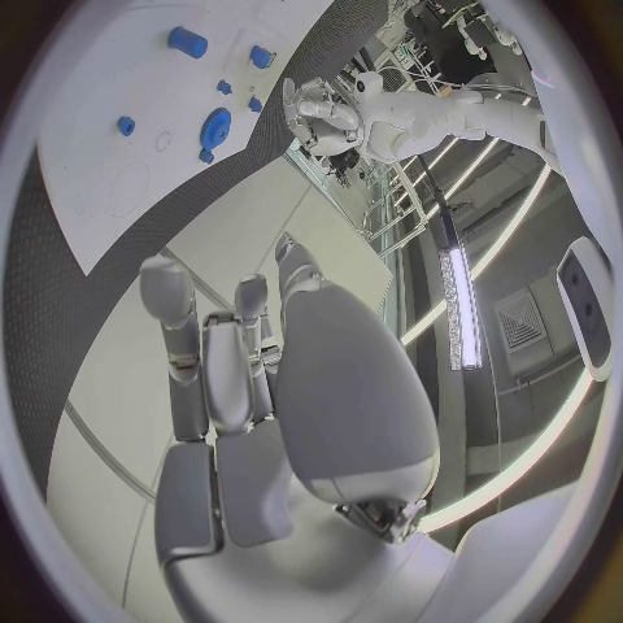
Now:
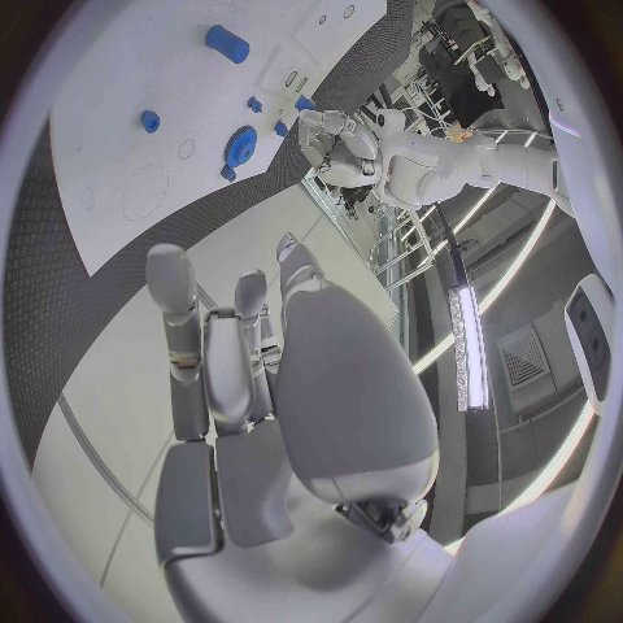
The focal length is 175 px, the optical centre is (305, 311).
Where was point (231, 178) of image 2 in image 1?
[209, 160]
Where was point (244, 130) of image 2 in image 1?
[217, 112]
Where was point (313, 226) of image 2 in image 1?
[302, 198]
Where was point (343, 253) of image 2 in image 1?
[333, 222]
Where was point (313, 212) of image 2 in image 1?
[301, 183]
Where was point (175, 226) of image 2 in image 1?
[161, 215]
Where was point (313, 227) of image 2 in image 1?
[302, 199]
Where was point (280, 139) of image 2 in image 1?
[257, 115]
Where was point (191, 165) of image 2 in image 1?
[169, 155]
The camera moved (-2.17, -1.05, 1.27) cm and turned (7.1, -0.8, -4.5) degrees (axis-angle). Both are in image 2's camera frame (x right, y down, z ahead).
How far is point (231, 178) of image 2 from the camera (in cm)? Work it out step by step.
In image 1: (209, 160)
Lens distortion: too large to triangulate
Estimated depth ≈ 25.9 cm
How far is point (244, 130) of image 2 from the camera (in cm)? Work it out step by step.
In image 1: (217, 112)
Lens distortion: too large to triangulate
Estimated depth ≈ 20.2 cm
